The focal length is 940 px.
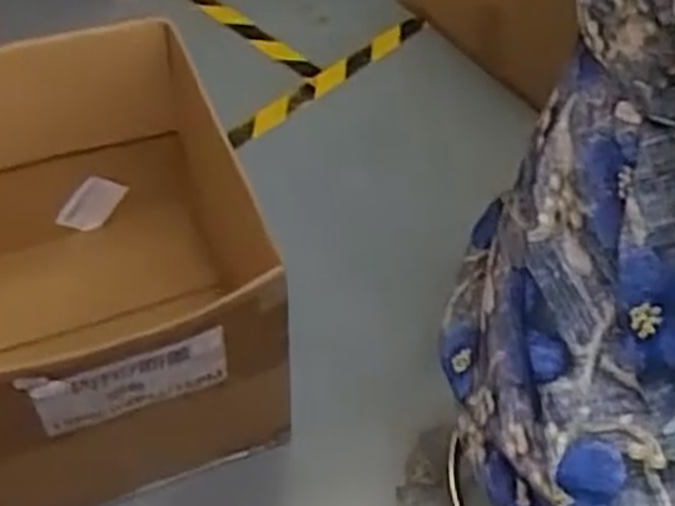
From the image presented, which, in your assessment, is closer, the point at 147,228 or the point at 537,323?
the point at 537,323

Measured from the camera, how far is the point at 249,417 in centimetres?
113.8

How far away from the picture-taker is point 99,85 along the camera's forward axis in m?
1.223

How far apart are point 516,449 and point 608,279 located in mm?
154

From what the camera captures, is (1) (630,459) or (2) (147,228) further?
(2) (147,228)

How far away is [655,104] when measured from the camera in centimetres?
54.3

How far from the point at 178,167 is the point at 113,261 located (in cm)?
19.0

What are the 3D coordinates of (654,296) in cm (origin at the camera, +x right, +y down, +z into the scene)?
(19.6, 2.7, 58.1)

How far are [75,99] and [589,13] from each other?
823 mm

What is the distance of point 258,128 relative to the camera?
5.000 feet

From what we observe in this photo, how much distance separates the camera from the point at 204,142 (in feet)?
4.056

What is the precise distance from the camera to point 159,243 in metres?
1.332

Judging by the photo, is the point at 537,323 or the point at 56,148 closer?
the point at 537,323

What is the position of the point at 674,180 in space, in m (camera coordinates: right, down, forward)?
(0.200, -0.043, 0.555)

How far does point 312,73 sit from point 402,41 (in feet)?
0.610

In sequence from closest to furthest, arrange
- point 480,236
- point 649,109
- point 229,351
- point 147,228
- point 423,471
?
1. point 649,109
2. point 480,236
3. point 229,351
4. point 423,471
5. point 147,228

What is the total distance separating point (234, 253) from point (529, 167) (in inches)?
26.12

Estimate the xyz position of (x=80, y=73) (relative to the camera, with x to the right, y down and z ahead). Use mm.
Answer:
(-328, -230, 1210)

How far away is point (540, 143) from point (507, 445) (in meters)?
0.226

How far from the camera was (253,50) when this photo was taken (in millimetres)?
1733

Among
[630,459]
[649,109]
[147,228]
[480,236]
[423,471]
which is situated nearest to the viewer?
[649,109]

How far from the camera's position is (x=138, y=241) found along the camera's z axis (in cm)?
136.0

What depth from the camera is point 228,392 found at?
1.083 m
